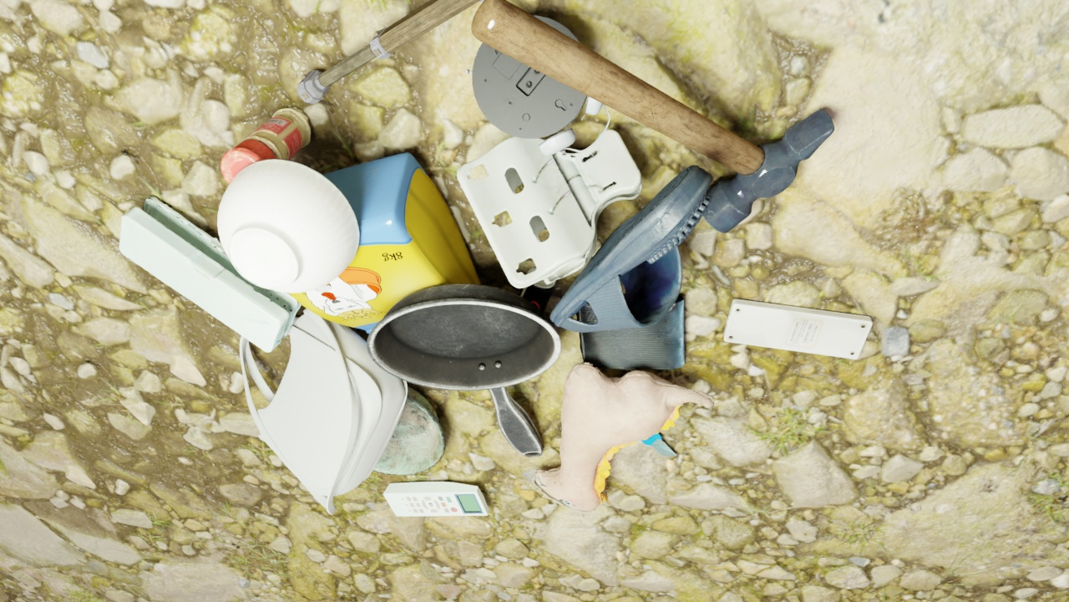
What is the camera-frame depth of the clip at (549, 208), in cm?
68.2
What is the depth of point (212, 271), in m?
0.78
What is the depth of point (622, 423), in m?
0.84
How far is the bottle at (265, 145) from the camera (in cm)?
68.5
